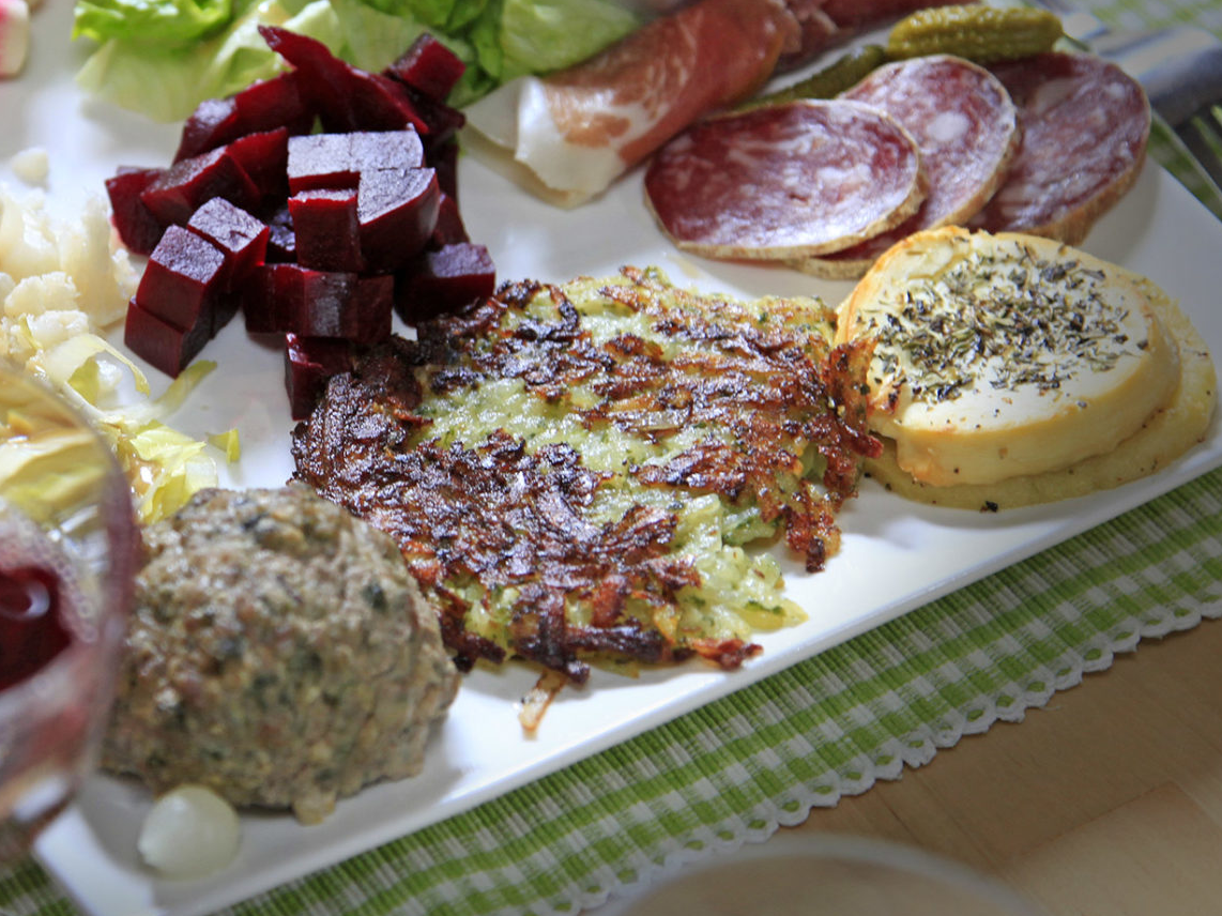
which one closer to camera, the potato pancake or the prosciutto slice @ 733,43?
Options: the potato pancake | the prosciutto slice
the potato pancake
What does the potato pancake measure lengthwise?
Options: 10.0 cm | 6.1 cm
10.0 cm
What would the salami slice @ 785,181 measure tip to tip?
Options: 2.5 cm | 5.4 cm
5.4 cm
How far does the salami slice @ 785,181 lie from the point of view of this shot?
Options: 57.8 cm | 20.3 cm | 28.8 cm | 40.8 cm
57.8 cm
